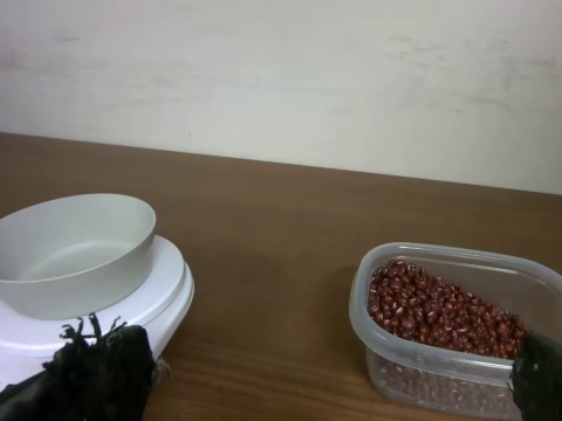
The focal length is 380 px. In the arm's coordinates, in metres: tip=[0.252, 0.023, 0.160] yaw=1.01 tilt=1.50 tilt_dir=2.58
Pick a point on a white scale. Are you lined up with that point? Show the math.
White scale: at (15, 340)
Where the gripper would land if lowered vertically: below the image
Gap right in the image ≈ -0.213 m
Gap up in the image ≈ 0.111 m
Image right, in the arm's axes = (cos(yaw), sin(yaw)) = (cos(1.01), sin(1.01)) = (0.532, 0.847)
Image up, in the arm's axes = (-sin(yaw), cos(yaw)) = (-0.847, 0.532)
Move = gap right · image right + gap up · image up = -0.213 · (0.532, 0.847) + 0.111 · (-0.847, 0.532) = (-0.207, -0.121) m
Goal = tip + move = (0.252, 0.023) + (-0.207, -0.121) = (0.045, -0.098) m
Distance to move = √((-0.207)² + (-0.121)²) = 0.240 m
Lined up (within 0.02 m)? 0.240 ≥ 0.02, so no
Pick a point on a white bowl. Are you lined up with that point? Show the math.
White bowl: at (59, 256)
Where the gripper would land if lowered vertically: below the image
Gap right in the image ≈ -0.236 m
Gap up in the image ≈ 0.195 m
Image right, in the arm's axes = (cos(yaw), sin(yaw)) = (cos(1.01), sin(1.01)) = (0.532, 0.847)
Image up, in the arm's axes = (-sin(yaw), cos(yaw)) = (-0.847, 0.532)
Move = gap right · image right + gap up · image up = -0.236 · (0.532, 0.847) + 0.195 · (-0.847, 0.532) = (-0.291, -0.096) m
Goal = tip + move = (0.252, 0.023) + (-0.291, -0.096) = (-0.039, -0.073) m
Distance to move = √((-0.291)² + (-0.096)²) = 0.306 m
Lined up (within 0.02 m)? 0.306 ≥ 0.02, so no
